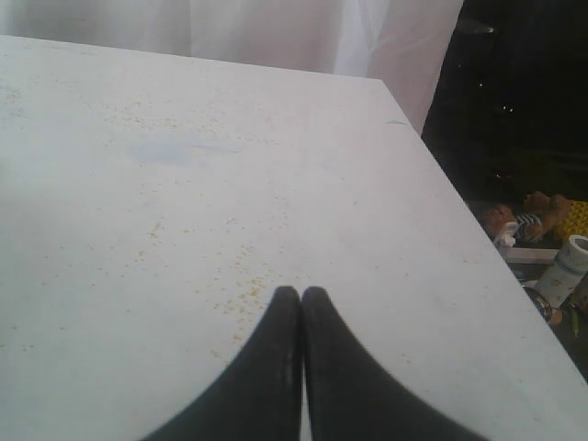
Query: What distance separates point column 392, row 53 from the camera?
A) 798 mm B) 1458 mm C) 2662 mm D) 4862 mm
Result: A
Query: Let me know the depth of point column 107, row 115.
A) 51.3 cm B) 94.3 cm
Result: A
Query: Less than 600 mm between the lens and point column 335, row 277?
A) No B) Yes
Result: B
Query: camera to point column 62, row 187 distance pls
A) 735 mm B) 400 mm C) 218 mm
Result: B
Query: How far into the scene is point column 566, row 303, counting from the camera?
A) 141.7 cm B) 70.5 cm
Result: A
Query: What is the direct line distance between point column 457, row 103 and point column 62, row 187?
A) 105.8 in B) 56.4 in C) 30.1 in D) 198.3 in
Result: A
